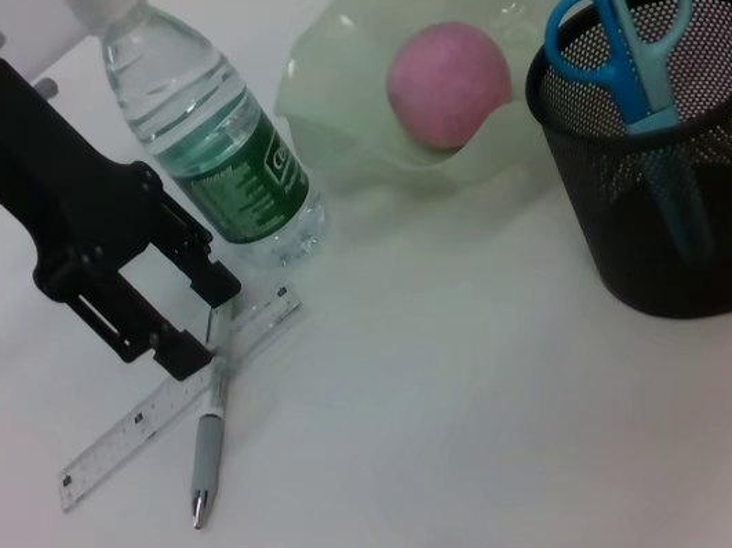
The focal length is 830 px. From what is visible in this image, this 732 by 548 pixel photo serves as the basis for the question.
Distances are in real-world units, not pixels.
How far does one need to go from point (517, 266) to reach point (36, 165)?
0.22 meters

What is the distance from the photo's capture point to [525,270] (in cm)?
38.9

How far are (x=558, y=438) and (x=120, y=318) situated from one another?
192mm

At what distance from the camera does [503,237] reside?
40.8 cm

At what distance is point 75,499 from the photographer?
16.68 inches

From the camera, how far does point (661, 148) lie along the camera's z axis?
0.883ft

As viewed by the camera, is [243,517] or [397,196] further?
[397,196]

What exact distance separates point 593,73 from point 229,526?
0.24 m

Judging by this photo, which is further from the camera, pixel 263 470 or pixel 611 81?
pixel 263 470

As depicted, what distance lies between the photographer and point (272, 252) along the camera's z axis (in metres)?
0.46

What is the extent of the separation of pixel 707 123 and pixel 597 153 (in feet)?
0.11

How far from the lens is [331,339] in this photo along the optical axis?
41.5cm

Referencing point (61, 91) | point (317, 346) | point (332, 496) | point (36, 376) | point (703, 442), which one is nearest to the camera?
point (703, 442)

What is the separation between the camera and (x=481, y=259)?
0.41 meters

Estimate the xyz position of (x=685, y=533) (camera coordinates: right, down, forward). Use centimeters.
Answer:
(10.8, 8.8, 28.7)

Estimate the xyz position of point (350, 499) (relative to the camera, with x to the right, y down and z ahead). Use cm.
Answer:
(-0.6, 9.5, 35.2)

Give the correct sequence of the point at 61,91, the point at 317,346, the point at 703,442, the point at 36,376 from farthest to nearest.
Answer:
the point at 61,91, the point at 36,376, the point at 317,346, the point at 703,442

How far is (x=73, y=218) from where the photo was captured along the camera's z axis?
0.35 m

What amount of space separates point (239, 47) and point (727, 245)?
0.46 metres

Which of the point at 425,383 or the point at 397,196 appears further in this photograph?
the point at 397,196

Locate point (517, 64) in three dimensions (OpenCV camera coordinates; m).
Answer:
(0.086, -0.120, 0.480)

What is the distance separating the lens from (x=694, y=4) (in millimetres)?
303

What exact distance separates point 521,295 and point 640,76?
0.11 metres
